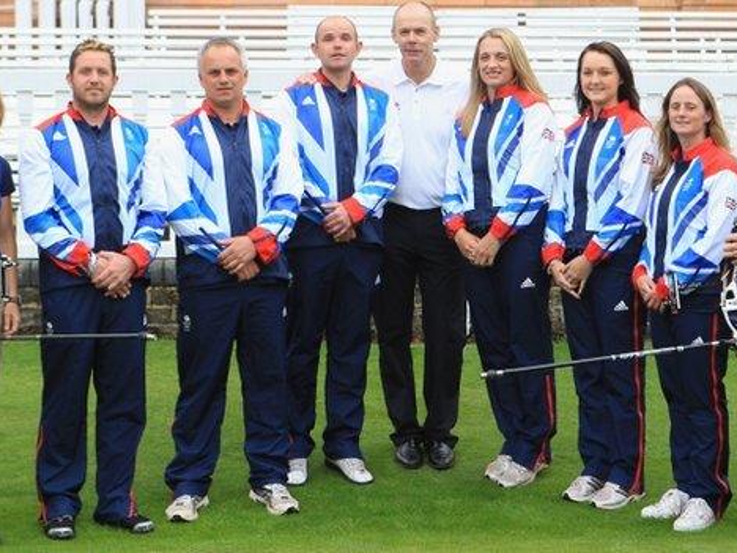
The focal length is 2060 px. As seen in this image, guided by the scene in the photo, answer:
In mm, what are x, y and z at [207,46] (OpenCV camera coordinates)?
(-647, -922, 8288)

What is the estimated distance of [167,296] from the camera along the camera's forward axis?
40.1 feet

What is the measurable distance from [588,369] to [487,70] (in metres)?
1.34

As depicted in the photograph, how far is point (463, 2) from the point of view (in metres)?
22.2

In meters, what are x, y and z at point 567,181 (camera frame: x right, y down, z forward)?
(0.83, -0.39, 8.58)

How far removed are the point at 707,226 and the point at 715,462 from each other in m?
0.92

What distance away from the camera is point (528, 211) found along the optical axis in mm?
8603

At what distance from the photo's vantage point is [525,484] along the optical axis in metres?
8.78

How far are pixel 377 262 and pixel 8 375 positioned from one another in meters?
3.01

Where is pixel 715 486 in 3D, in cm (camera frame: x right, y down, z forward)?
(136, 82, 806)

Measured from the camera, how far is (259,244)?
26.6 feet

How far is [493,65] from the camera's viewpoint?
8.72m

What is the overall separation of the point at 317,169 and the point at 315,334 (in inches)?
27.7

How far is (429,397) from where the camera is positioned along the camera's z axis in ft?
29.9

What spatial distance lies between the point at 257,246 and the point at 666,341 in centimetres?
166

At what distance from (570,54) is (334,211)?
27.3 ft

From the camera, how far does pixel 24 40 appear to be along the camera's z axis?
16.6 m

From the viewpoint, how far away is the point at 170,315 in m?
12.2

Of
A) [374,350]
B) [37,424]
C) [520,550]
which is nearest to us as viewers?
[520,550]

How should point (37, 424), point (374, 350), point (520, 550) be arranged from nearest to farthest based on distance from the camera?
point (520, 550) < point (37, 424) < point (374, 350)

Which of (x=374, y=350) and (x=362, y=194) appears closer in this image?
(x=362, y=194)

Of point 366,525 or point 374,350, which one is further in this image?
point 374,350

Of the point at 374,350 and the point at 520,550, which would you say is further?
the point at 374,350
